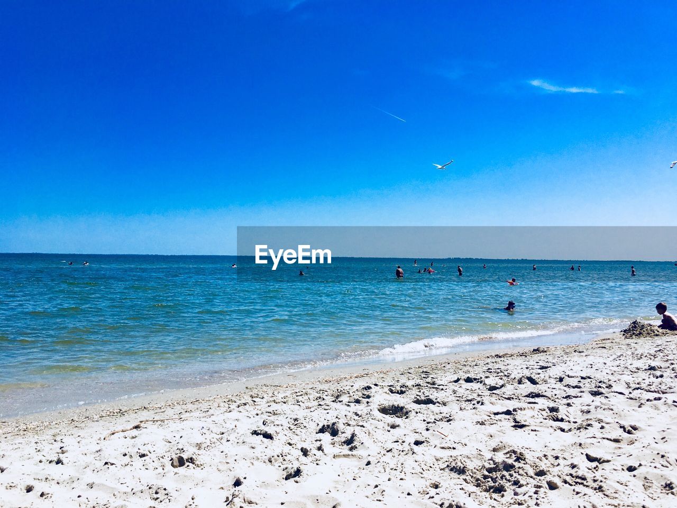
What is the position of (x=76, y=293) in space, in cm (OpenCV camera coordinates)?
(-1481, 223, 2336)

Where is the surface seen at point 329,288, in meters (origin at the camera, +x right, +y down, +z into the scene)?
(-0.68, 2.55, 30.39)

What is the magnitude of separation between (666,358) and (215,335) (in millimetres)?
10835

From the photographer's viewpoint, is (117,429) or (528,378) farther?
(528,378)

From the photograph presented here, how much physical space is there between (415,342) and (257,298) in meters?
12.2

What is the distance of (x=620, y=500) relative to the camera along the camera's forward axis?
3.16 m

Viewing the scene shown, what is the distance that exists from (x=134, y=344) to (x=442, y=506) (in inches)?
387

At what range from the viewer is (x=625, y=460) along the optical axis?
3781 mm

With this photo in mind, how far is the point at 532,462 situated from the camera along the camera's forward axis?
3770 mm

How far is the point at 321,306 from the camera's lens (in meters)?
19.5

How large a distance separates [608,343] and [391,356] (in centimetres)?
567

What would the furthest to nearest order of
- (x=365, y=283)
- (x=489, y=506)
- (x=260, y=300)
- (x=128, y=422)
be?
(x=365, y=283) → (x=260, y=300) → (x=128, y=422) → (x=489, y=506)

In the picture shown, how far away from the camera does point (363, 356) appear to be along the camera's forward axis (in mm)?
10445

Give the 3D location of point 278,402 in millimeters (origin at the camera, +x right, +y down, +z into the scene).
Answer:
(-877, 2176, 6043)

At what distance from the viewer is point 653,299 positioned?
24.6 meters

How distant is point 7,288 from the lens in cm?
2605

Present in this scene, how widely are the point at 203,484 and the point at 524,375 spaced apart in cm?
532

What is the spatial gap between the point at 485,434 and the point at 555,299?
72.0ft

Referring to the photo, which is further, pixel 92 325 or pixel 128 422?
pixel 92 325

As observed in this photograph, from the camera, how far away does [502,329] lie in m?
14.4

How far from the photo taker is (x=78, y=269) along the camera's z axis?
59.3 meters

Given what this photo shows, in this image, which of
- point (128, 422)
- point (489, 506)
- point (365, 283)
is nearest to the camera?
point (489, 506)

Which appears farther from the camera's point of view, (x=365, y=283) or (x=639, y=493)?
(x=365, y=283)
